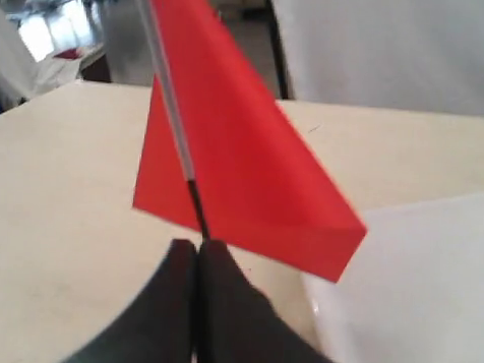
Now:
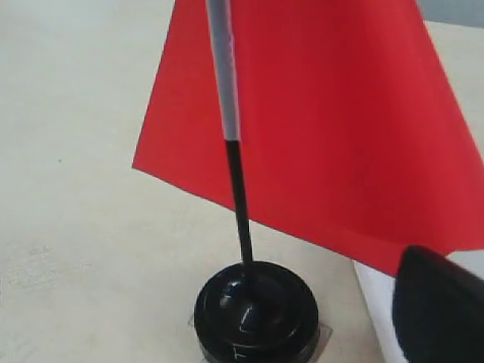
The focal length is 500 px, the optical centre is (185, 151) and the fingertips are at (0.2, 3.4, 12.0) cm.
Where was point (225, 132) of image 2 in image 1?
[185, 176]
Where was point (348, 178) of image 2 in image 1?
[258, 195]
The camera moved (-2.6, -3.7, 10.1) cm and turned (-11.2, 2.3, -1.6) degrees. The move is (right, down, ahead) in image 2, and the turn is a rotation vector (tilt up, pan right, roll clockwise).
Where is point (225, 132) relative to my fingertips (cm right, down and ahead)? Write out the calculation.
Match in image 1: (185, 176)
Lens distortion: small
Corrected for the turn = (185, 176) rotated by (11.2, -2.3, 1.6) degrees = (165, 77)
Shift in x = 165 − 225 = -60 px
Pixels from centre = 165 − 185 = -20 px
Depth = (focal length × move right − pixels from centre × move ahead) / shift = (500 × (-2.6) − (-20) × 10.1) / (-60) = (-1300 − (-202)) / (-60) = -1098 / (-60) = 18.3 cm
Right of the camera = (x − centre x) × depth / focal length = (225 − 185) × 18.3 / 500 = 1.5 cm
Down from the camera = (y − centre y) × depth / focal length = (132 − 151) × 18.3 / 500 = -0.7 cm
Offset = (right, down, depth) − fingertips = (1.5, -0.7, 18.3) − (0.2, 3.4, 12.0) = (1.3, -4.1, 6.3) cm
Between the fingers? no
